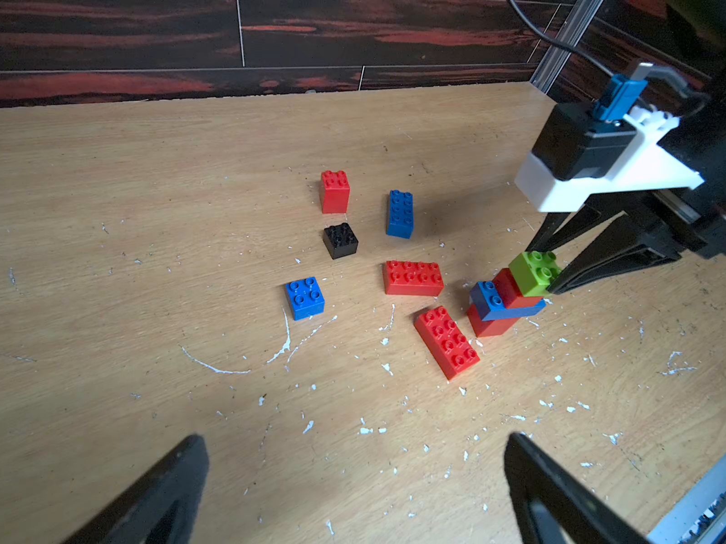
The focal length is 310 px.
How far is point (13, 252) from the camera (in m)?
0.304
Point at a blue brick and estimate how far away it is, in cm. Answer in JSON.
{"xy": [490, 302], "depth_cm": 28.8}
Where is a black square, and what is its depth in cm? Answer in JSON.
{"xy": [340, 240], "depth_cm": 35.2}
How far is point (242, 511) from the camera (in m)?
0.221
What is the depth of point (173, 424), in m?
0.244
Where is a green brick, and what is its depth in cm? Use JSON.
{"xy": [534, 273], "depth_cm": 25.2}
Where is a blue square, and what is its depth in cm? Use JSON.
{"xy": [304, 298], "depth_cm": 30.3}
